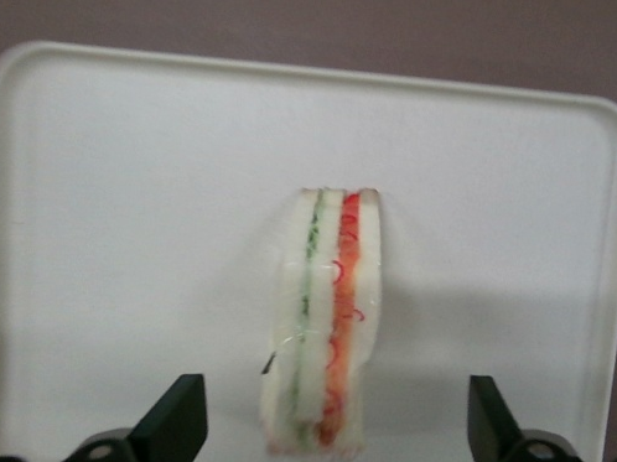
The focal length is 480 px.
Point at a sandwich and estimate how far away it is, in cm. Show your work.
Pixel: (323, 312)
Opposite edges: (306, 454), (340, 190)
Apparent size = sqrt((340 - 306)^2 + (454 - 190)^2) = 266 px
Real size: about 13.7 cm
Distance = focal length * real size / apparent size = 480 * 13.7 / 266 = 24.7 cm
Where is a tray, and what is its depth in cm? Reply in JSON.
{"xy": [125, 176], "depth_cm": 27.4}
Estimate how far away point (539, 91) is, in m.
0.280
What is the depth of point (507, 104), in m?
0.280
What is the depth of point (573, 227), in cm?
28.8
